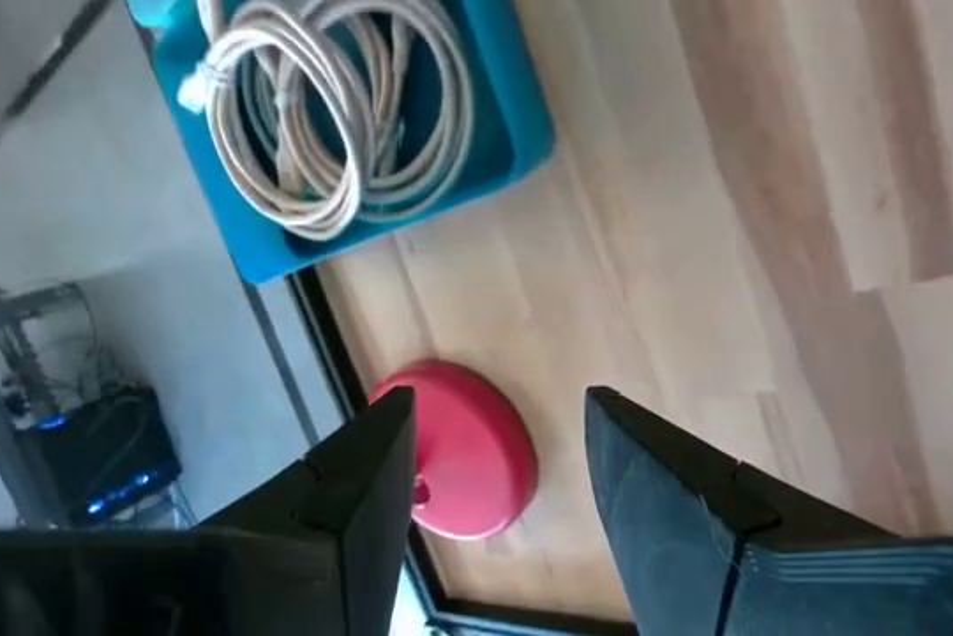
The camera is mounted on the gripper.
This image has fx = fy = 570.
wrist view, fingers at the blue bin at pixel (x=514, y=135), up or down? Answer: Move the hand up.
In the approach direction, what's the distance between the fingertips and the blue bin at pixel (x=514, y=135)? No need to be exact. Answer: Looks like 0.20 metres.
Right or left: which way to slide the gripper toward the blue bin at pixel (x=514, y=135)? Answer: Right, judging by the image.
